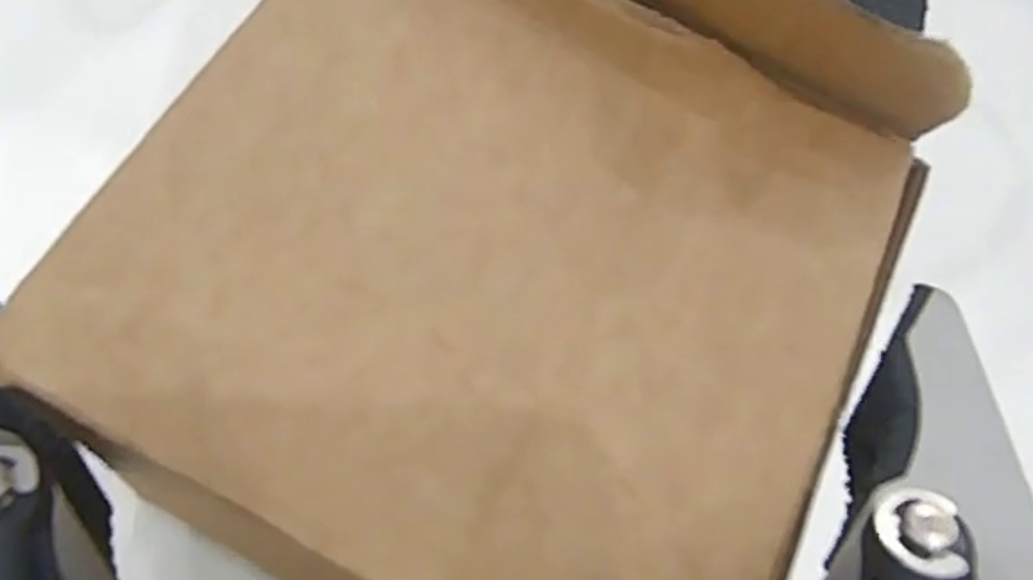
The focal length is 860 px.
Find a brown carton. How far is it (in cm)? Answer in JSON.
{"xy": [478, 301], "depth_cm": 9.4}
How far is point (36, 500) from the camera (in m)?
0.08
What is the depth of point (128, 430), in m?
0.08
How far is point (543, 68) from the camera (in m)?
0.11
